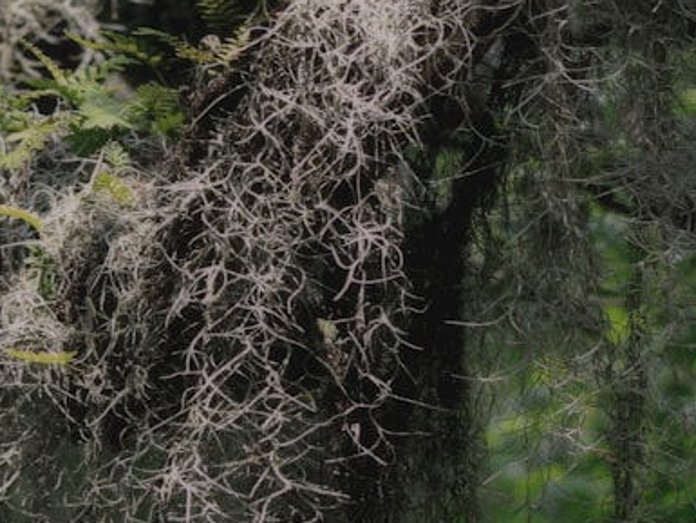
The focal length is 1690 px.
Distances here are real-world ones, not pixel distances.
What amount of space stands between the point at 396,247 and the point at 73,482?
0.58m

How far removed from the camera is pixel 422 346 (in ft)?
7.92

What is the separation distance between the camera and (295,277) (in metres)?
2.25

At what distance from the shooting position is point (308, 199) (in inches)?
88.5

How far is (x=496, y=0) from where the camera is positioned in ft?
7.45

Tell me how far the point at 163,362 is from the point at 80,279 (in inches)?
6.9

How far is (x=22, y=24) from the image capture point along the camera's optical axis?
351 centimetres

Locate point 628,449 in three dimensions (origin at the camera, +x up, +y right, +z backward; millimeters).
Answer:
(-244, 365, -2215)

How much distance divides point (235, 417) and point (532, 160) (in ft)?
1.75

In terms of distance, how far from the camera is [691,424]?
2.18 meters

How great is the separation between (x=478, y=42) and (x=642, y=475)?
62cm

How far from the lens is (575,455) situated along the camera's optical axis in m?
2.19

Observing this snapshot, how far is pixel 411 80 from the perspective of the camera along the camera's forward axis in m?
2.22

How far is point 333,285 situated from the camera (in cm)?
231

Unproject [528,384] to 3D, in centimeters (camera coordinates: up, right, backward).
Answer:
(-17, 26, -241)

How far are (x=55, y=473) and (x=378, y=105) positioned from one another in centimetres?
72

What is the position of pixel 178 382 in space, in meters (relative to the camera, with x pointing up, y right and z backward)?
(-0.16, -0.23, -2.33)

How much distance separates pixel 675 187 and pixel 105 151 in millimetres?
814
